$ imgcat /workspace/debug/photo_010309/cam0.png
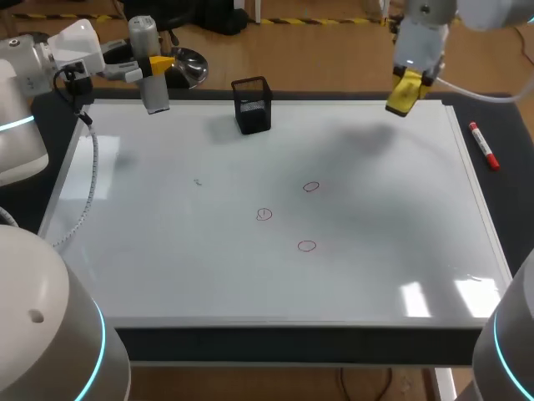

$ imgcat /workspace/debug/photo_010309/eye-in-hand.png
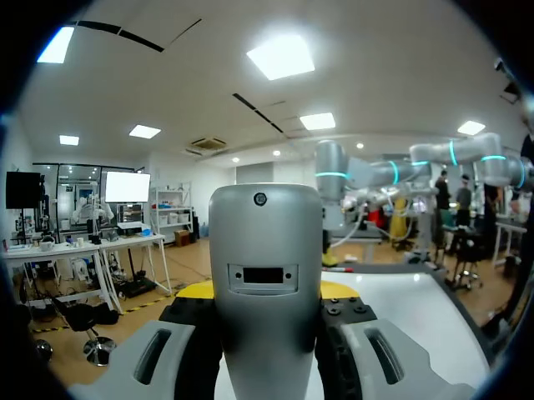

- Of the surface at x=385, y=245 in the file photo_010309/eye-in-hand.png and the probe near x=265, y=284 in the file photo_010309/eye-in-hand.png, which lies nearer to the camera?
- The probe near x=265, y=284 in the file photo_010309/eye-in-hand.png
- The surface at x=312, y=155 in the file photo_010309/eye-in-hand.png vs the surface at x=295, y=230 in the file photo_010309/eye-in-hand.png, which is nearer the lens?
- The surface at x=295, y=230 in the file photo_010309/eye-in-hand.png
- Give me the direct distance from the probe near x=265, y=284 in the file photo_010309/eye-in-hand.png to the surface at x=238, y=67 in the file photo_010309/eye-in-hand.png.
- 2.2 m
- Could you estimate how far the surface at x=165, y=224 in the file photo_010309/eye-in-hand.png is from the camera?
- 3.9 m
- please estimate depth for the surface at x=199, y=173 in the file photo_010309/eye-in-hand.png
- 5.2 m
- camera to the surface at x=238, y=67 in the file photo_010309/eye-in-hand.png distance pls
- 1.5 m
